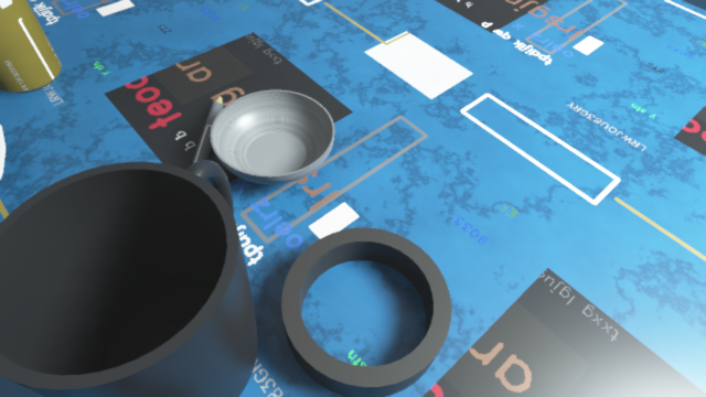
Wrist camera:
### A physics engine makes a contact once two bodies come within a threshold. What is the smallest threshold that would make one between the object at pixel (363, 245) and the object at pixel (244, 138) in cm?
5.2 centimetres

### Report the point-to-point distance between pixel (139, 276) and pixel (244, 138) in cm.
13.8 centimetres

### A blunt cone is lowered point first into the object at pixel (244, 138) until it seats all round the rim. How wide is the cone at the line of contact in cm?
8.6 centimetres

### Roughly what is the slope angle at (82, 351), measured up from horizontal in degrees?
86 deg

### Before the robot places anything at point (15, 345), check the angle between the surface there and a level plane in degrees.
89 deg

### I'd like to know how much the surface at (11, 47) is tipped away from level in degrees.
90 deg

